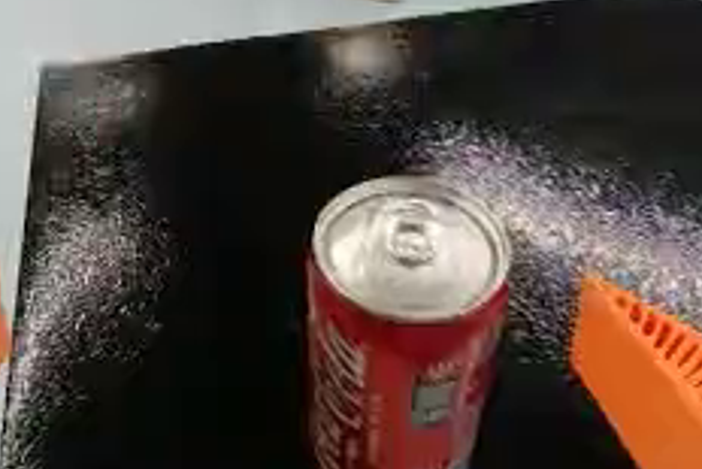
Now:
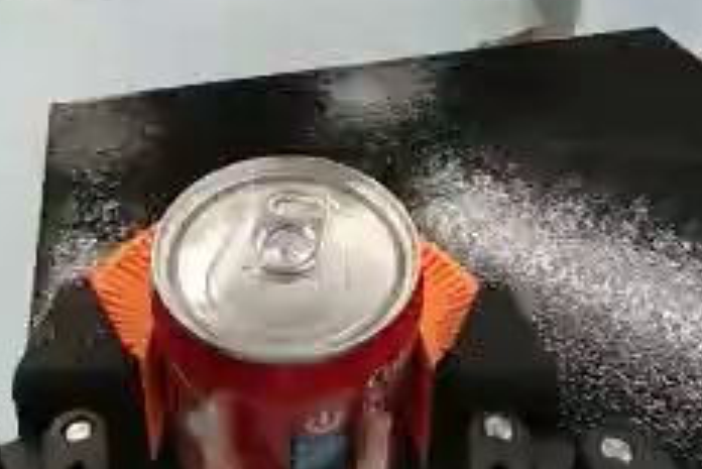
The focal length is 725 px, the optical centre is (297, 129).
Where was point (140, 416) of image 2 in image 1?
moved
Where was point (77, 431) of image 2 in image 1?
moved
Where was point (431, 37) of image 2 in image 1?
[437, 2]
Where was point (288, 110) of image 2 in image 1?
[291, 71]
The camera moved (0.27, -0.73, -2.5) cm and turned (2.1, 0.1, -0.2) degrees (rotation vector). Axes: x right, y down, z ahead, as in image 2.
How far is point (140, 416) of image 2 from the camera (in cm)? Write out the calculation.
Match in image 1: it moved, so can't triangulate
Depth by eye ≈ 13.8 cm
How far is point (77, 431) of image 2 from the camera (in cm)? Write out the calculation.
Match in image 1: it moved, so can't triangulate
Depth by eye ≈ 12.3 cm
